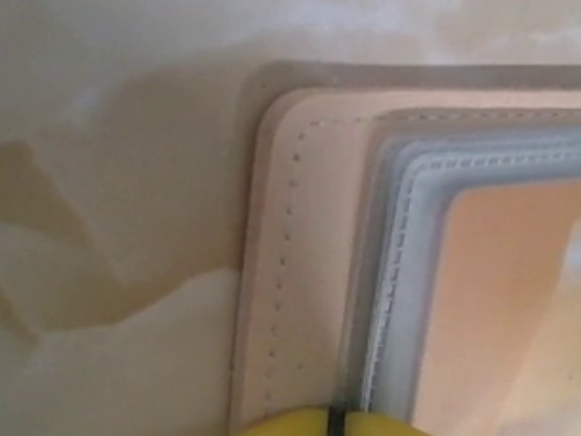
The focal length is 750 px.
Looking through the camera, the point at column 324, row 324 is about 0.088 m away.
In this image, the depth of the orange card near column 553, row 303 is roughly 0.099 m.
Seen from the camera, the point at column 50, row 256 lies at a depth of 0.072 m.
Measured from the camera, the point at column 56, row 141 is 0.068 m away.
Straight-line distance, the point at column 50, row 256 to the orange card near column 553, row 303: 0.064 m.
